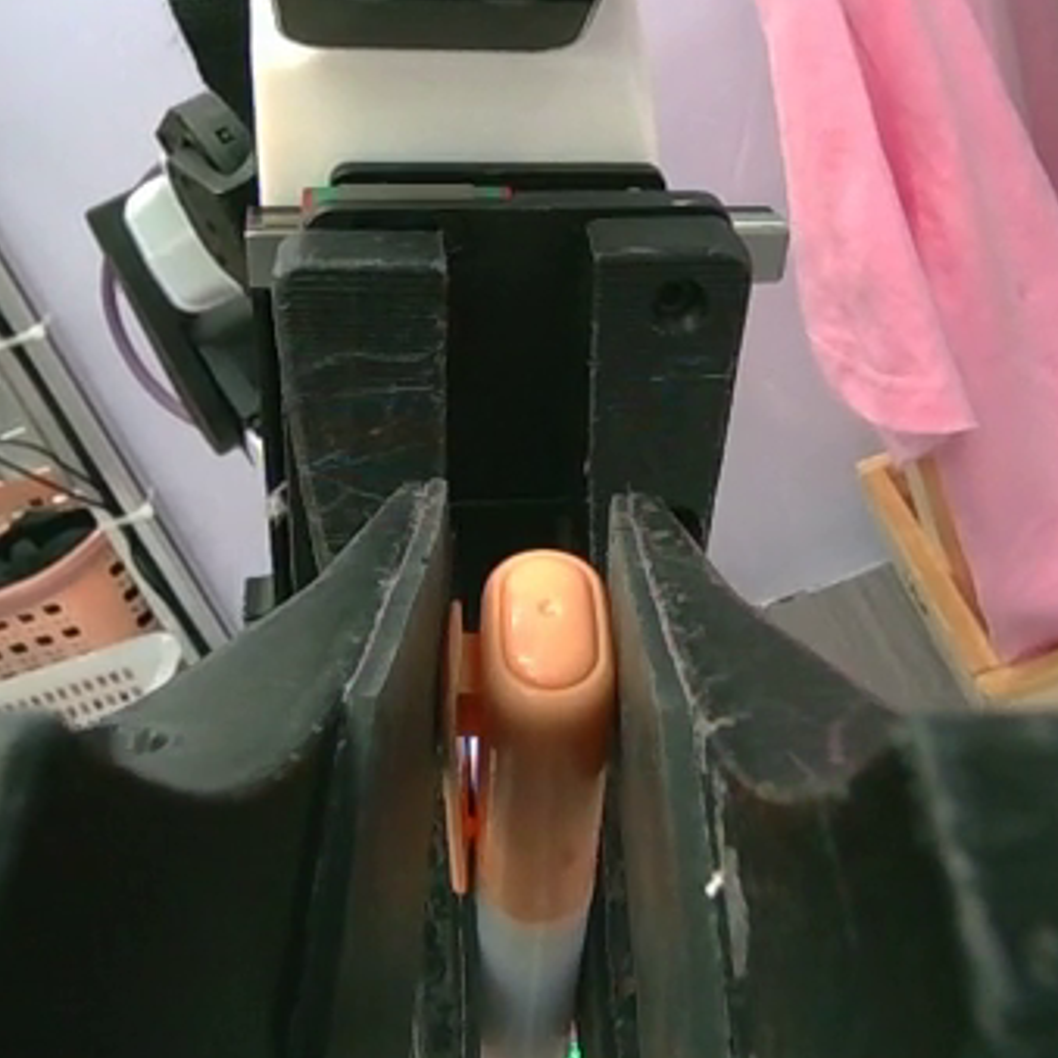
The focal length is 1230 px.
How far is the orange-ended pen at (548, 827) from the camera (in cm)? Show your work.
True size ≈ 1.3 cm
Edge pixels: (480, 830), (599, 826)
Apparent size = √((599 - 480)² + (830 - 826)²) = 119 px
Distance from the camera = focal length · true size / apparent size = 1230 · 1.3 / 119 = 13.4 cm
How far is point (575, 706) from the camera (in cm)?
12.2
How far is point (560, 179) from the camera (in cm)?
17.5
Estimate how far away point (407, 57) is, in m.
0.168
